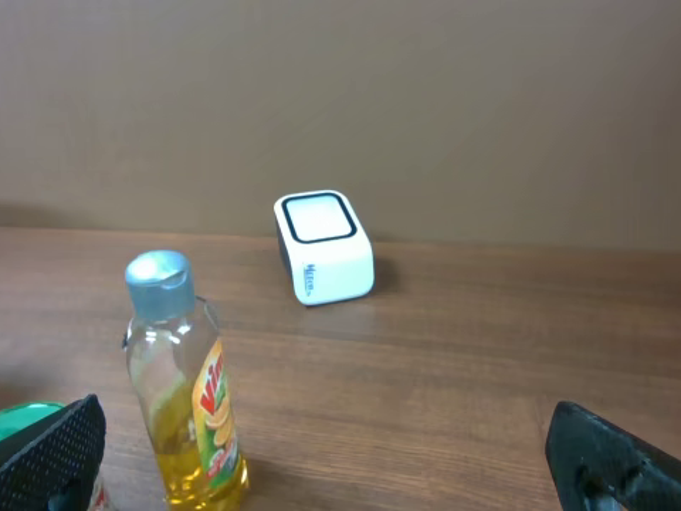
Prompt: What is the depth value of the spot at [267, 57] (millimeters)? No need to be exact. Answer in a sentence.
Response: The spot at [267, 57] sits about 553 mm away.

Prompt: Which one is less deep in the scene, the spot at [58, 39] or the spot at [641, 454]? Tell me briefly.
Response: The spot at [641, 454], I think.

Prompt: Give me the range from the camera to the spot at [302, 454]. Use millimeters. No need to be exact. Tell me briefly.
Response: 317 mm or so.

Prompt: Let me know the depth of the spot at [392, 48]. Use millimeters. No need to be exact. Tell me briefly.
Response: Looks like 524 mm.

Prompt: Kindly provide the distance between the spot at [392, 48] and the spot at [267, 57]. Use millimeters. No need to be exact. Tell me briefly.
Response: Roughly 150 mm.

